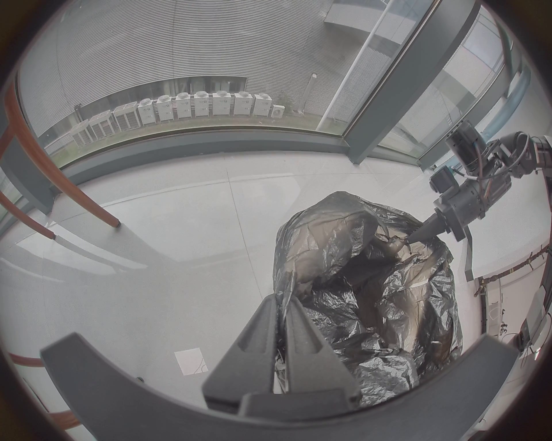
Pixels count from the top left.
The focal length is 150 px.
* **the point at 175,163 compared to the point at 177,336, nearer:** The point at 177,336.
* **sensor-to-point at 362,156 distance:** 66cm.
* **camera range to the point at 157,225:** 33cm.
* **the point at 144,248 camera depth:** 30cm.
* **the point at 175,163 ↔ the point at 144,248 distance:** 29cm.
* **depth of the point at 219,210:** 40cm.
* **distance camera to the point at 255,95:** 40cm.
